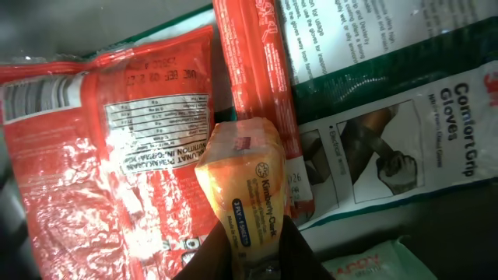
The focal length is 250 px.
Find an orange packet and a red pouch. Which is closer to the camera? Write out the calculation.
Orange packet: pixel (243, 175), depth ≈ 6.8 cm
Red pouch: pixel (117, 140), depth ≈ 10.5 cm
Comparison: 6.8 < 10.5
Closer: orange packet
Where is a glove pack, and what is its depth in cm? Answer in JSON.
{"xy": [405, 133], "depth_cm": 12.5}
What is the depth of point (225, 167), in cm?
6.8
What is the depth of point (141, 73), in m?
0.106
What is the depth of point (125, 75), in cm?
10.5
